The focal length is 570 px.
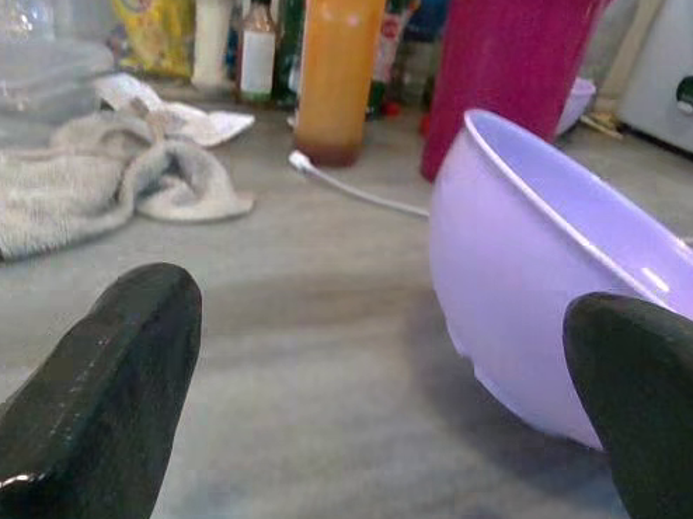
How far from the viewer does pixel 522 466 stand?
0.18m

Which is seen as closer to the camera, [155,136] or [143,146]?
[143,146]

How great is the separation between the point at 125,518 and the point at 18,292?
186 millimetres

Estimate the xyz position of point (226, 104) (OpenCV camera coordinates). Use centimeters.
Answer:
(-10.6, -13.7, 49.7)

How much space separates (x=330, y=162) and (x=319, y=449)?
0.26 meters

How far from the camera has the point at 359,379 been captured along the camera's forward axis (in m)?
0.21

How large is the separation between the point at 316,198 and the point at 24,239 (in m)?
0.17

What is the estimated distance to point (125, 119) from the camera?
1.167 ft

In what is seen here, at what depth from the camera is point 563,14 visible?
1.078ft

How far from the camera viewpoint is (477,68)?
13.52 inches

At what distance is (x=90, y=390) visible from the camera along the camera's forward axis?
0.06 meters

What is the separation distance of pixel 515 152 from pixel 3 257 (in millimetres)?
222

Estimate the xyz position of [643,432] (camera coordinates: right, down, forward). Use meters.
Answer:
(0.041, 0.024, 0.078)

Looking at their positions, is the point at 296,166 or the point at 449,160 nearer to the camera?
the point at 449,160

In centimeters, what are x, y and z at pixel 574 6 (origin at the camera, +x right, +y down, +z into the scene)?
(13.3, -14.8, 32.8)

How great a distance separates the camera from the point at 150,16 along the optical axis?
49.2 centimetres

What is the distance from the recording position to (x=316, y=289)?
25.9 centimetres

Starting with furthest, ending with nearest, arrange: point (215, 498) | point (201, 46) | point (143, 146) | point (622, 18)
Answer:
1. point (622, 18)
2. point (201, 46)
3. point (143, 146)
4. point (215, 498)

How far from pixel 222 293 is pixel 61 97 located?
17.0 centimetres

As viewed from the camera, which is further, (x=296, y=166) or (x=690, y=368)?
(x=296, y=166)

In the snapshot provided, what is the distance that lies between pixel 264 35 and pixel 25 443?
47.2 cm

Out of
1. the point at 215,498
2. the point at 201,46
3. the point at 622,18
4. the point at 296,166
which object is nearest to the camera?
the point at 215,498

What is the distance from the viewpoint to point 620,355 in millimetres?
84
